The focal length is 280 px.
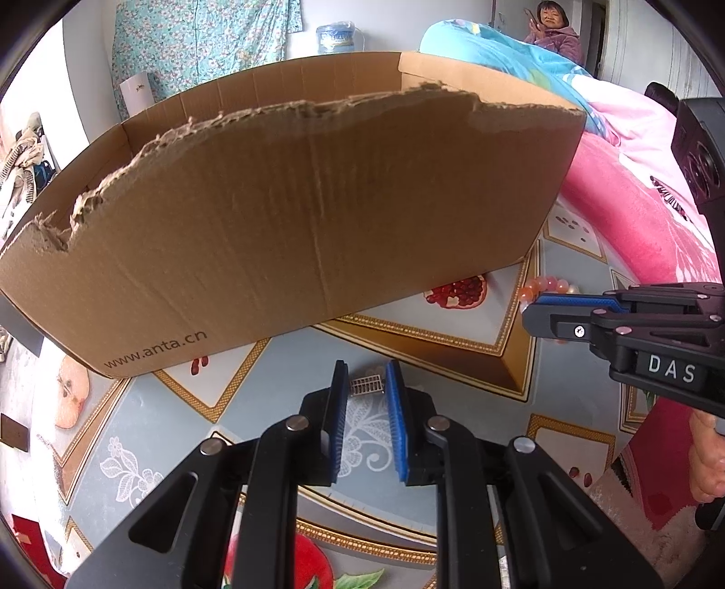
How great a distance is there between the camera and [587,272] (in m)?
0.164

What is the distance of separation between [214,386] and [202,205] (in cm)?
9.6

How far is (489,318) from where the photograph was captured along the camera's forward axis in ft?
0.482

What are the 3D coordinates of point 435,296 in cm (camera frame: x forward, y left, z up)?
(15.6, -4.2, 0.5)

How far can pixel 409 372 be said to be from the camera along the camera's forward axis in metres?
0.130

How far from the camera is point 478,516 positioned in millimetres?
44

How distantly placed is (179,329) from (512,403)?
16.4cm

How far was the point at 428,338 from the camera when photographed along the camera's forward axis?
14.1 cm

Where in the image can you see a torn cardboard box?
(290,218)

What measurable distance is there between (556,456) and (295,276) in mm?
152

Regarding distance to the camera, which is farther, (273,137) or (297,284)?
(297,284)

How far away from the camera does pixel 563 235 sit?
0.611 feet

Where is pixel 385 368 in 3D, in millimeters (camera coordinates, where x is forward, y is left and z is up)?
(132, -11, -30)

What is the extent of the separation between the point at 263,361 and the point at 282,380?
15 millimetres

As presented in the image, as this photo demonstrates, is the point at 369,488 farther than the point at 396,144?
Yes

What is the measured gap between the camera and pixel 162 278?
85 millimetres

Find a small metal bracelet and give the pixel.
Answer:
[366, 386]

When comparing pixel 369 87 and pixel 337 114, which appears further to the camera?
pixel 369 87

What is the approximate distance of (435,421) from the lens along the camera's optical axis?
7.7 centimetres
